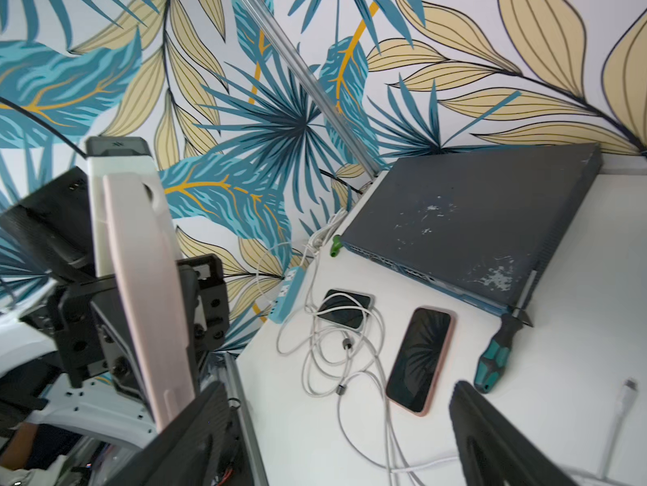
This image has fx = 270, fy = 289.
### The phone at (428, 333) width? Use metres. Round it. Digits only.
0.07

### what depth is the phone at (428, 333) at
Use metres. Round it. Digits only.
0.44

### The light blue power strip at (293, 277) is how far from the camera? Use metres. Round it. Digits only.
0.80

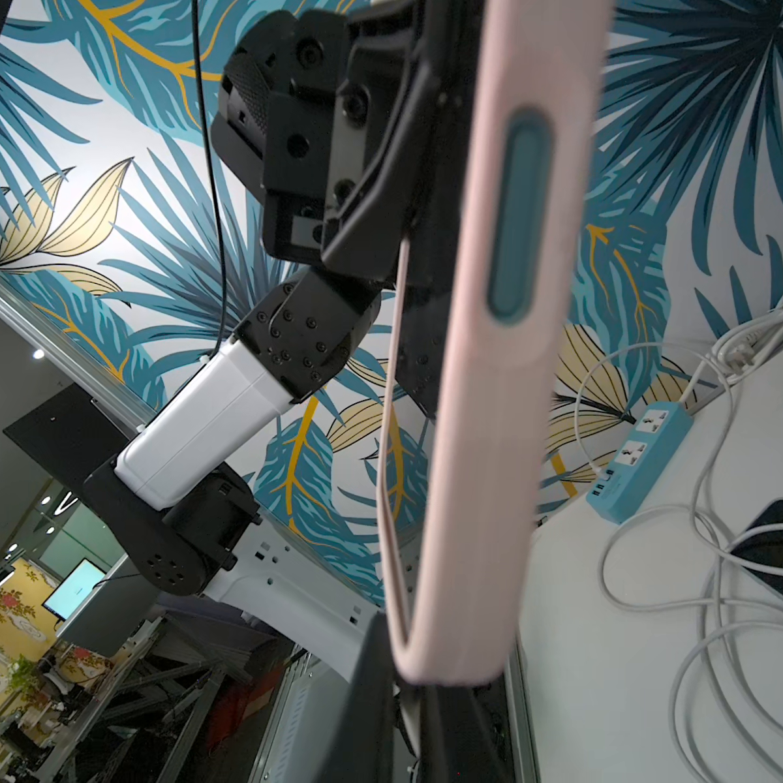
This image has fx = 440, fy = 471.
### what depth is the light blue power strip at (631, 474) at
Use metres. Round it. Digits only.
0.53

